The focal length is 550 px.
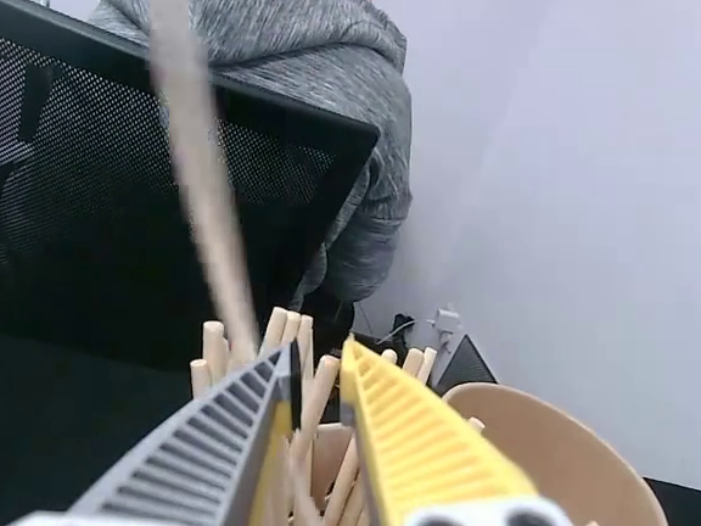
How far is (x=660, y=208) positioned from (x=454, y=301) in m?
0.586

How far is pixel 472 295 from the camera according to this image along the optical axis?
133.3 cm

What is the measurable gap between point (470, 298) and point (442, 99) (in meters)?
0.525

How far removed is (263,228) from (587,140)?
80.3 centimetres

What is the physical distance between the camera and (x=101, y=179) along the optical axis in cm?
52.8

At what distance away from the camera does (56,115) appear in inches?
19.30

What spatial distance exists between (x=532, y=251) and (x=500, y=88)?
47.0cm

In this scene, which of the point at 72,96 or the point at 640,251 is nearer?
the point at 72,96

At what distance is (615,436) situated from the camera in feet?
2.870

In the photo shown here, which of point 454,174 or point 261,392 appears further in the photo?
point 454,174

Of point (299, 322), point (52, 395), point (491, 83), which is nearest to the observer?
point (299, 322)

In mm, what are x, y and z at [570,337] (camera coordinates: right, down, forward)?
(395, 135, 1014)

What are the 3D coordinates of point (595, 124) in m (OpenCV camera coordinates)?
(0.471, -0.266, 1.081)

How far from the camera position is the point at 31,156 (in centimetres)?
51.6

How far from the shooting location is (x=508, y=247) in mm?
1243

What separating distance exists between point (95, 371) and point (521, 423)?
31.5 cm

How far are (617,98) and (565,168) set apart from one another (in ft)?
0.517

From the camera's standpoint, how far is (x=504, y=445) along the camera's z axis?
0.724ft

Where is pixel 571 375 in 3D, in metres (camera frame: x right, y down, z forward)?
(0.387, 0.197, 0.991)

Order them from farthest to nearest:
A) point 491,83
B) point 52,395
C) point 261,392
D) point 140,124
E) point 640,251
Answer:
point 491,83
point 640,251
point 140,124
point 52,395
point 261,392

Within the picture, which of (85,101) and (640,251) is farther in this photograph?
(640,251)

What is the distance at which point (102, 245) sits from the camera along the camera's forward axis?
1.857ft

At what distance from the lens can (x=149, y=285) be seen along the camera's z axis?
1.934 ft
